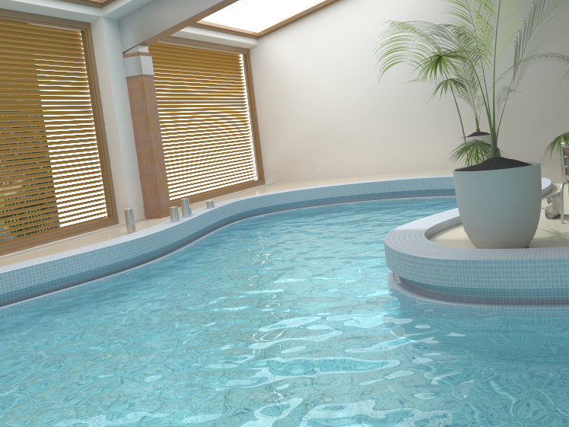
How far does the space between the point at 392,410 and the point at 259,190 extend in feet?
34.7

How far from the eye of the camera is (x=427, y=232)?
6064mm

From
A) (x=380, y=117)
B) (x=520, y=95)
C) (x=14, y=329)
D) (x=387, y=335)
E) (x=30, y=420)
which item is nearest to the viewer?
(x=30, y=420)

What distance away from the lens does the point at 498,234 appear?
198 inches

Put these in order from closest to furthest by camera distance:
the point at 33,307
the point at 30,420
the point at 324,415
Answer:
the point at 324,415
the point at 30,420
the point at 33,307

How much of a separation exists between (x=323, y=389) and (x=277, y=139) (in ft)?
38.3

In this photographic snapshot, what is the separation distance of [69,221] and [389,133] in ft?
22.8

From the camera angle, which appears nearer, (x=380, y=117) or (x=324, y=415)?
(x=324, y=415)

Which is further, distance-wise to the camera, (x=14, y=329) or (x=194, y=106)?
(x=194, y=106)

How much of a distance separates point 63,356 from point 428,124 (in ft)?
33.8

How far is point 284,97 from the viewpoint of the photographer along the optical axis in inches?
578

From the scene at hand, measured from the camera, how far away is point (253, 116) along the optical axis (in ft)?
48.9

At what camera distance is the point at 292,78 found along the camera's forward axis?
14.5 meters

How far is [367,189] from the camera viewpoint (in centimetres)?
1175

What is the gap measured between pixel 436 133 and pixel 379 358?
404 inches

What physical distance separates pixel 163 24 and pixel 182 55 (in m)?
2.92

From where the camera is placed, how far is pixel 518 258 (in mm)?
4490

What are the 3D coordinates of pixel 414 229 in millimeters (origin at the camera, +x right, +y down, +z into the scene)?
(1190, 146, 6157)

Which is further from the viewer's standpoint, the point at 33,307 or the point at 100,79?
the point at 100,79

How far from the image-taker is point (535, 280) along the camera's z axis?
4448 millimetres

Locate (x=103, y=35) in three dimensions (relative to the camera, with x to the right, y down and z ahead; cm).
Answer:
(-266, -261, 993)

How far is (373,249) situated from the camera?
7.26m

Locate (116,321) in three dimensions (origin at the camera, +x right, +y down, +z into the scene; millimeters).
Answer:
(-1350, 866, 5457)
